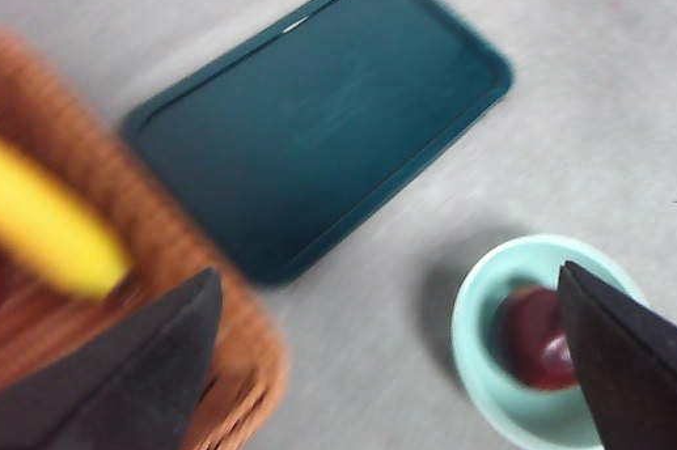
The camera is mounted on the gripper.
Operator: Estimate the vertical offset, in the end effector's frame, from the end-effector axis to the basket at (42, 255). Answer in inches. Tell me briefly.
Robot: It's 4.0 inches down.
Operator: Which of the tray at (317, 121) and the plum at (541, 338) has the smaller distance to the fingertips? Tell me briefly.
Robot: Should be the plum.
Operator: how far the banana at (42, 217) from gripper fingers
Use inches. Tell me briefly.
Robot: 11.0 inches.
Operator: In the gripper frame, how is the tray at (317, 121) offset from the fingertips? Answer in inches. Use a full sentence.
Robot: It's 2.2 inches to the left, 2.7 inches down and 12.1 inches forward in the gripper's frame.
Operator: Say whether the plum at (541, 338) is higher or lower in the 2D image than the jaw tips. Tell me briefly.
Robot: In the 2D image, the plum at (541, 338) appears lower than the jaw tips.
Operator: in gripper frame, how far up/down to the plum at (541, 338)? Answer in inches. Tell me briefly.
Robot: The gripper should go 6.1 inches down.
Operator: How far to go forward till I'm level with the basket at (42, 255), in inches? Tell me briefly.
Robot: Estimated 6.9 inches.
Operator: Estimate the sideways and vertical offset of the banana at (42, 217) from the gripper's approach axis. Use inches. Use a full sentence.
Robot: Move the gripper 7.5 inches to the left and 3.3 inches down.
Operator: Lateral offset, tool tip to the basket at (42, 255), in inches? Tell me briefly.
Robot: Probably 7.4 inches to the left.
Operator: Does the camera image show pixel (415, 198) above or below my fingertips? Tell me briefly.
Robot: In the camera image, pixel (415, 198) is above the fingertips.
